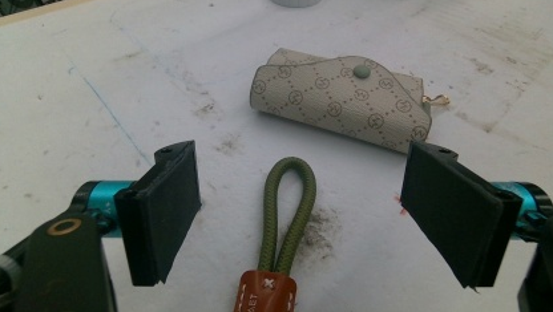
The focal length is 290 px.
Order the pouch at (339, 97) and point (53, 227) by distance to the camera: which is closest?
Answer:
Closer: point (53, 227)
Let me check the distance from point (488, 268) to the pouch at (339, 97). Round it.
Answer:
12cm or so.
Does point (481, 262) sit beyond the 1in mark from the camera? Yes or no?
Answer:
yes
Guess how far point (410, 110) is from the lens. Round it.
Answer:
Looks like 16cm.
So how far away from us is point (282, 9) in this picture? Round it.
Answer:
That's 30cm.
